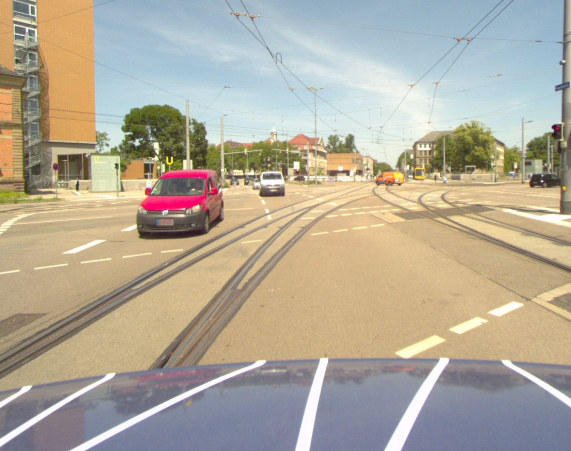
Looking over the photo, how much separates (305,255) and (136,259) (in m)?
3.53

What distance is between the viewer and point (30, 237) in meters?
11.5

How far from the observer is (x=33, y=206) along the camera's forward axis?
24.5m

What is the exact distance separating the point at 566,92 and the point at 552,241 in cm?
635

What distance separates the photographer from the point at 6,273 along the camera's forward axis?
7408mm

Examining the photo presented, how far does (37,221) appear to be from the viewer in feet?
48.6

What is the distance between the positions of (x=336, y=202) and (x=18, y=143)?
30.7 meters

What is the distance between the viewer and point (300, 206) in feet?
62.6

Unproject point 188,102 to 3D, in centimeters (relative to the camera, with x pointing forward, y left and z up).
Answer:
(4003, 1060, 1395)

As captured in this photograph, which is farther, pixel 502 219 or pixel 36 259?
pixel 502 219

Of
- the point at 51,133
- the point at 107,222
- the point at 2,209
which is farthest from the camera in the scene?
the point at 51,133

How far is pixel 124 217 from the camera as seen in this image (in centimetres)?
1543

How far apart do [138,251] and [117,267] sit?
4.58 feet

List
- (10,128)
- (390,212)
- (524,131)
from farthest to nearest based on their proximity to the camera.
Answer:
(524,131)
(10,128)
(390,212)

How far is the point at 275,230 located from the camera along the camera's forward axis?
443 inches

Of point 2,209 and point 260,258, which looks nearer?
point 260,258

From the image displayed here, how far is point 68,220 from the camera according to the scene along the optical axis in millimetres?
14819

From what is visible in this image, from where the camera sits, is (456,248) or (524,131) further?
(524,131)

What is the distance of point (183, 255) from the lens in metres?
8.27

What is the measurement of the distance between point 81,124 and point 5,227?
185 feet

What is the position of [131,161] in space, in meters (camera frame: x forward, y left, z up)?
(67.42, 27.48, 12.01)

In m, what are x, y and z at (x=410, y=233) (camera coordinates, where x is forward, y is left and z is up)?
(9.39, -3.43, -0.22)

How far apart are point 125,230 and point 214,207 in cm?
301
